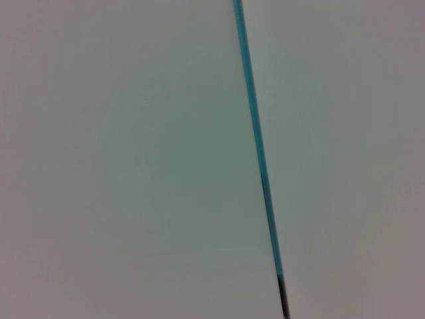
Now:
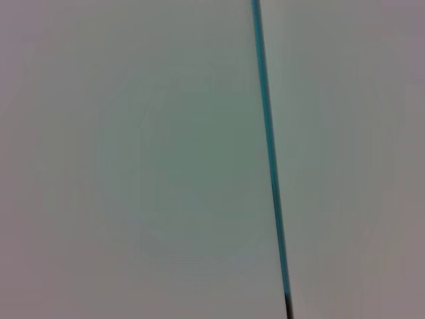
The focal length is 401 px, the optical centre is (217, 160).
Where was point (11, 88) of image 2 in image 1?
[16, 117]
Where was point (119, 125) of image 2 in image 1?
[123, 149]
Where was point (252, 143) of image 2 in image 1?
[254, 161]
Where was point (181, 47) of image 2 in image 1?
[181, 69]
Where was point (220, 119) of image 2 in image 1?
[223, 138]
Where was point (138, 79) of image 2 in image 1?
[140, 102]
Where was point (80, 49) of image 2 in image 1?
[82, 76]
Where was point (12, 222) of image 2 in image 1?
[21, 248]
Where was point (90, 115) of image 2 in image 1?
[94, 140]
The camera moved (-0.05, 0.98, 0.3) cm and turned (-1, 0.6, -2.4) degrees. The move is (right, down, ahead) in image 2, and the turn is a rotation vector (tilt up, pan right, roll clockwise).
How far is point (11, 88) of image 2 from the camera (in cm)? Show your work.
Same point in image 1: (16, 117)
Lens distortion: small
With the camera's turn undone = (16, 117) rotated by (1, -0.6, 2.4) degrees = (12, 101)
Parallax in y = 101 - 88 = 13 px
Pixels from centre = 101 - 160 = -59 px
Depth = (focal length * move down - pixels from centre * move ahead) / parallax = (401 * 0.98 - (-59) * 0.3) / 13 = (392.98 - (-17.7)) / 13 = 410.68 / 13 = 31.6 cm
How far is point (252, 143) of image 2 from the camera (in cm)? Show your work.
Same point in image 1: (254, 161)
Lens distortion: small
With the camera's turn undone = (254, 161) rotated by (1, -0.6, 2.4) degrees = (250, 155)
Parallax in y = 155 - 143 = 12 px
Pixels from centre = 155 - 160 = -5 px
Depth = (focal length * move down - pixels from centre * move ahead) / parallax = (401 * 0.98 - (-5) * 0.3) / 12 = (392.98 - (-1.5)) / 12 = 394.48 / 12 = 32.9 cm
